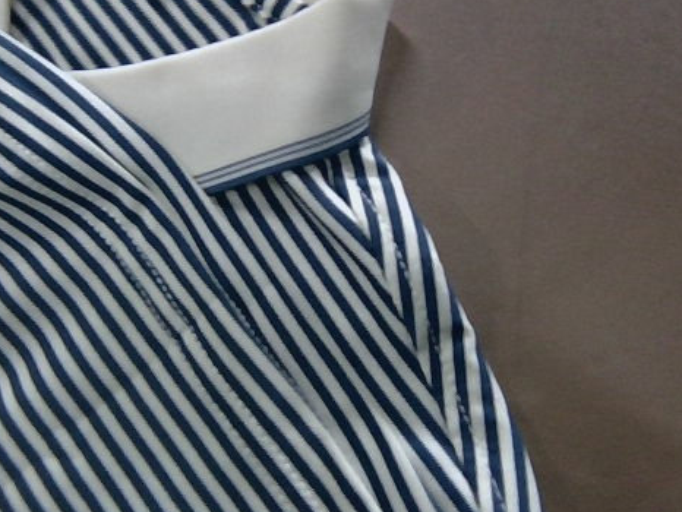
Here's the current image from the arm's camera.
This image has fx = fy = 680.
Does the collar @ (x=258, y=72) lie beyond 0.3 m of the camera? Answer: no
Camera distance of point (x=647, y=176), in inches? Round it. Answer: about 7 in
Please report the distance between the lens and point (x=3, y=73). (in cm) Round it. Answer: about 19 cm
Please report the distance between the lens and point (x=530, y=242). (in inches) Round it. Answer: about 7 in
